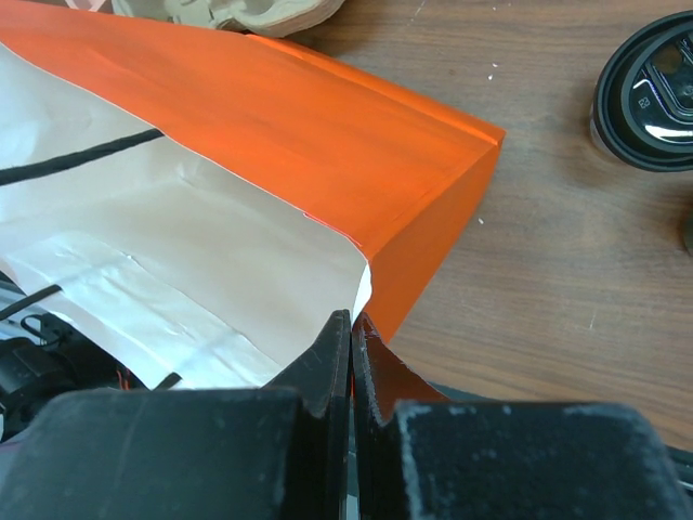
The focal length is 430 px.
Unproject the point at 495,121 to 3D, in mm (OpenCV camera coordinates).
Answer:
(120, -124, 363)

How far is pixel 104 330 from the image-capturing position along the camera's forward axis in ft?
0.673

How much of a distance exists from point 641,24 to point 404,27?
7.28 inches

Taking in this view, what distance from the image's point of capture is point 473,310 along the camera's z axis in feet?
1.293

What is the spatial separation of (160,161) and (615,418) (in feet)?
1.047

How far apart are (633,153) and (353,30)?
0.258 metres

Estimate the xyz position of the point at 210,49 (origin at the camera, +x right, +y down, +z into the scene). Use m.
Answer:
(-0.084, -0.126, 0.244)

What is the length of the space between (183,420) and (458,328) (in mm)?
388

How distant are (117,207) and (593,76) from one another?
1.209ft

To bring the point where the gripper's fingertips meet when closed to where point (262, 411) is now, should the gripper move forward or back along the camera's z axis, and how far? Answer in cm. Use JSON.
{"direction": "back", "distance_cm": 11.7}

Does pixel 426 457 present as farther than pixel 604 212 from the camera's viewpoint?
No

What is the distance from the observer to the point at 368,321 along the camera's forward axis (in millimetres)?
131

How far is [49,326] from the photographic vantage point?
537 millimetres

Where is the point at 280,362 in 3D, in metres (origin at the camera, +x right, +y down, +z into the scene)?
(-0.038, 0.049, 0.220)

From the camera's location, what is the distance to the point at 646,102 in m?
0.241

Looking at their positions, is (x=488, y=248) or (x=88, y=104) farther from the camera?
(x=488, y=248)

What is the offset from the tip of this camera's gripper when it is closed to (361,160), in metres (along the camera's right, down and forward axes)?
(0.004, -0.065, 0.039)

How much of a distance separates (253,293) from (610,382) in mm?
319

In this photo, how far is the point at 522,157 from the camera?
1.188 feet

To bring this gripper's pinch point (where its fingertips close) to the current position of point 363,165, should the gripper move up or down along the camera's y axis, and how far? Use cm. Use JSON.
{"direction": "up", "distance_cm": 6.2}

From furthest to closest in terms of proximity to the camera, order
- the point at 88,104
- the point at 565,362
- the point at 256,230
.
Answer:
the point at 565,362 → the point at 256,230 → the point at 88,104

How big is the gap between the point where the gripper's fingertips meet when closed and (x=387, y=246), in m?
0.028

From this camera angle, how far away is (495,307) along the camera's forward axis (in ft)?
1.273

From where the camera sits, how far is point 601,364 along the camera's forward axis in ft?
1.214

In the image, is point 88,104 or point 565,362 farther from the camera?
point 565,362

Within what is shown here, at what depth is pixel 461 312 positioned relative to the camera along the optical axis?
397mm

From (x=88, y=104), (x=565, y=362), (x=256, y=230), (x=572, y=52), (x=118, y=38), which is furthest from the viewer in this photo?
(x=565, y=362)
